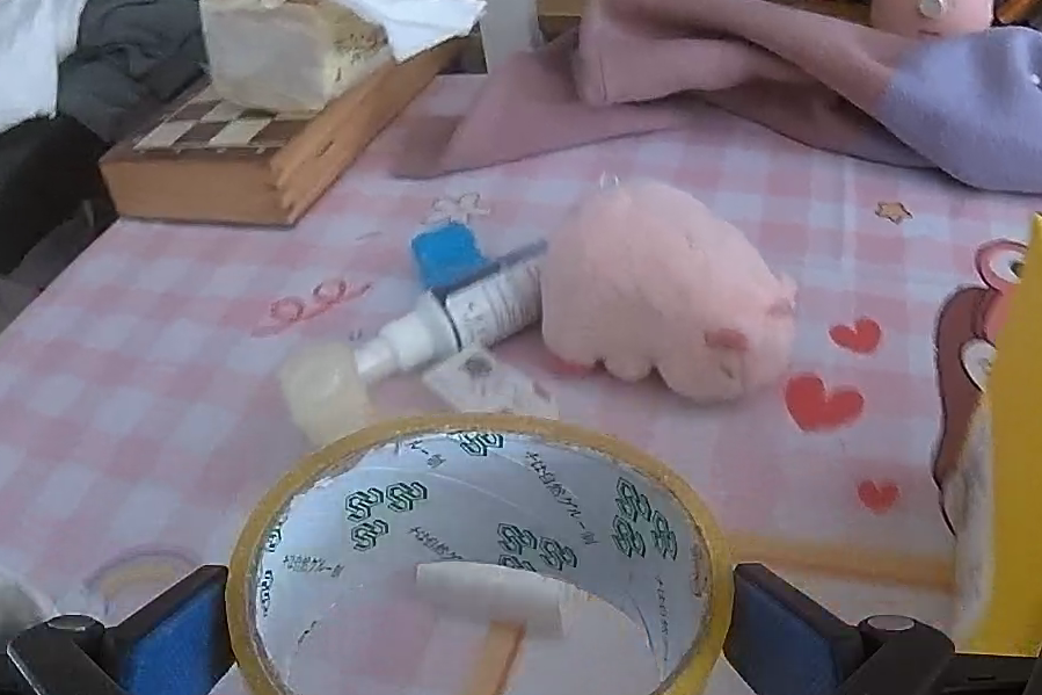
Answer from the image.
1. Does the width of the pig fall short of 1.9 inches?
no
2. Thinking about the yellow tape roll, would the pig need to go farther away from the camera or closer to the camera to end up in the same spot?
closer
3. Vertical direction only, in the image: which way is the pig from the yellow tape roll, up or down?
up
